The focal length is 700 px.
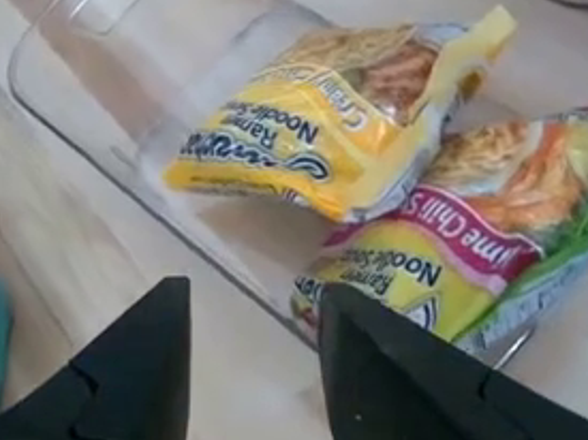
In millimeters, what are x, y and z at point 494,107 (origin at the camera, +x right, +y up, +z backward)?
(99, 57, -364)

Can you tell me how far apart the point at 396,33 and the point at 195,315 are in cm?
16.9

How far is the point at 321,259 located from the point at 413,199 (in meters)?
0.057

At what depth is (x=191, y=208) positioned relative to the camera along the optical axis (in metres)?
0.382

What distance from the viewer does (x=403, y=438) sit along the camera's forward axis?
0.249ft

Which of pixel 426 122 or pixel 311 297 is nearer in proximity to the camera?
pixel 426 122

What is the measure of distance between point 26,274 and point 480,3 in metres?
0.298

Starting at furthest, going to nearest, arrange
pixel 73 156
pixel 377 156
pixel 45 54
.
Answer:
pixel 45 54
pixel 73 156
pixel 377 156

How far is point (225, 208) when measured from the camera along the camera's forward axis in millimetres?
377

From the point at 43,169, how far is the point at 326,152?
0.719ft

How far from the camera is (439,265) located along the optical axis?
0.248m

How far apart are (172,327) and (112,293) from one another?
11.90 inches

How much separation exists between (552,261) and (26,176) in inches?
12.51

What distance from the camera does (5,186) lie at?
16.62 inches

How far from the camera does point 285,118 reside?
0.976 ft

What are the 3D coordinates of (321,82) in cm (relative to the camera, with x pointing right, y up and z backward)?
(1.1, 6.0, -30.3)

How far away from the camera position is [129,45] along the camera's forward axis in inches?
17.49

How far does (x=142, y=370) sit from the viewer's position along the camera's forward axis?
7.2 cm

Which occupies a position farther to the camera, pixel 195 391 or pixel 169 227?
pixel 169 227

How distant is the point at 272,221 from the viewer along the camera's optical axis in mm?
367

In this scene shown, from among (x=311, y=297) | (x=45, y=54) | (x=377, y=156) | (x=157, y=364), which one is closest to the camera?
(x=157, y=364)

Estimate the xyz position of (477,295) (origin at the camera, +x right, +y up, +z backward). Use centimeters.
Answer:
(5.5, -2.3, -22.2)

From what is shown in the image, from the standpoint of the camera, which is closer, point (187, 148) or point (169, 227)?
point (187, 148)
